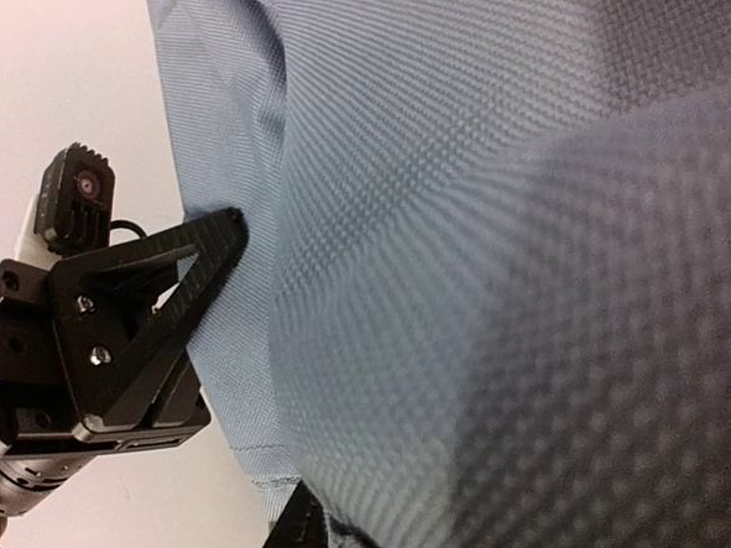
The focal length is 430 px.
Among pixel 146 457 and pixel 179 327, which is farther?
pixel 146 457

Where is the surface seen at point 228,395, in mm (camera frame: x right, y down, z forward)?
(-42, 37, 124)

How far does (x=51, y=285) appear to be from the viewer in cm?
12.6

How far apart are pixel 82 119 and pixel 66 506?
0.420 meters

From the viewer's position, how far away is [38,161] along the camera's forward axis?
0.361 meters

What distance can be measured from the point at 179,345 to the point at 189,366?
1.4 cm

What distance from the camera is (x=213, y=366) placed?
0.419 feet

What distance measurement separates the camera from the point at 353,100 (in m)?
0.085

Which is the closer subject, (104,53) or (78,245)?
(78,245)

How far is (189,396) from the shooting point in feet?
0.477

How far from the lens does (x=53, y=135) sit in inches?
14.64

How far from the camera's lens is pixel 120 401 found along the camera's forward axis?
0.117 m

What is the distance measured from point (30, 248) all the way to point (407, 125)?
176 millimetres

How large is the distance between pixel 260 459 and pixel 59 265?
101mm

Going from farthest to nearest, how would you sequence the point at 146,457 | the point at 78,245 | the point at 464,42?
the point at 146,457
the point at 78,245
the point at 464,42

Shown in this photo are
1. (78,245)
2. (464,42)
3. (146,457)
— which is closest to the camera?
(464,42)

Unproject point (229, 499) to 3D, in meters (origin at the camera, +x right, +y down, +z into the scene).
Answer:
(-0.141, 0.235, 0.387)

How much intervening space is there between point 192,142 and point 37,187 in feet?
1.216

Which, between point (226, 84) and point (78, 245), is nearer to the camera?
point (226, 84)

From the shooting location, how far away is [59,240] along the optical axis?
15.5cm

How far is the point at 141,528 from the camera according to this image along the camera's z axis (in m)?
0.344

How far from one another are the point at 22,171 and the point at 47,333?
374mm

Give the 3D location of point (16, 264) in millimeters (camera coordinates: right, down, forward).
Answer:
(-127, -4, 119)
